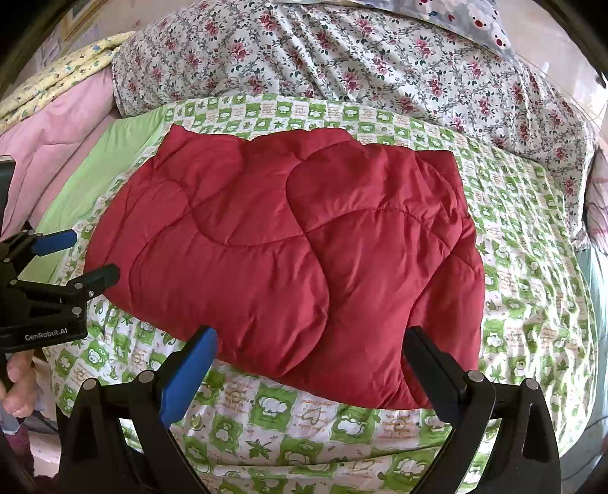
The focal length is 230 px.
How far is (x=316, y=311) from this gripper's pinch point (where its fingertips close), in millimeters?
38

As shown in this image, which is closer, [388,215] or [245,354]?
[245,354]

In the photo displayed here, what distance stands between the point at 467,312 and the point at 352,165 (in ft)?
0.58

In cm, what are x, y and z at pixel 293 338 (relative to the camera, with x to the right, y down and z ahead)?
(-1.0, 5.6, 16.1)

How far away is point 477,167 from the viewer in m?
0.39

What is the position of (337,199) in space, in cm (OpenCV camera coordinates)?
(2.6, -5.4, 20.2)

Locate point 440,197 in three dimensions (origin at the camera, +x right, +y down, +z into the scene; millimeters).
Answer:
(144, -68, 218)

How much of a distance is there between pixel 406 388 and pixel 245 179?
24.1 centimetres

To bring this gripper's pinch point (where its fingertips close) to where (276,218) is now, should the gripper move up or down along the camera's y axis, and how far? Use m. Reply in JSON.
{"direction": "up", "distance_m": 0.072}

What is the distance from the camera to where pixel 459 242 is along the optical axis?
0.654ft

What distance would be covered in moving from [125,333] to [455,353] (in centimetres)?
38.3

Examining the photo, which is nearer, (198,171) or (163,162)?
(198,171)

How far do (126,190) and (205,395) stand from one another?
301 millimetres

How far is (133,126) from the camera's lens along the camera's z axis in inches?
20.47

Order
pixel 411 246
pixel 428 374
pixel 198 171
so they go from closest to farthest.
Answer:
pixel 428 374, pixel 411 246, pixel 198 171

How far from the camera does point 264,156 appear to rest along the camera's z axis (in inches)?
9.94

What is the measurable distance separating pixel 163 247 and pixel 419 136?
1.712 ft

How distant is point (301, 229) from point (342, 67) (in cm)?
47.8

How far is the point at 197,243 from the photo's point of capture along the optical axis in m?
0.19

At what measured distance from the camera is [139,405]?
0.156 feet

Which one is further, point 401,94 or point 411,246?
point 401,94

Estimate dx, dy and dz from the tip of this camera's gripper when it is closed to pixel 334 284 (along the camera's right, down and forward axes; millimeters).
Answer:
(19, -19, 42)

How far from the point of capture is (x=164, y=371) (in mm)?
67

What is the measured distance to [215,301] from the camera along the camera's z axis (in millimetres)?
169

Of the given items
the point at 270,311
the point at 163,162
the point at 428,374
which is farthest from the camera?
the point at 163,162

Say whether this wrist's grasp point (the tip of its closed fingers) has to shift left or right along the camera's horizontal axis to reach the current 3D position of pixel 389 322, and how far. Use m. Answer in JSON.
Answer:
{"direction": "right", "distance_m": 0.058}

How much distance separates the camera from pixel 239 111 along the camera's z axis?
0.49 meters
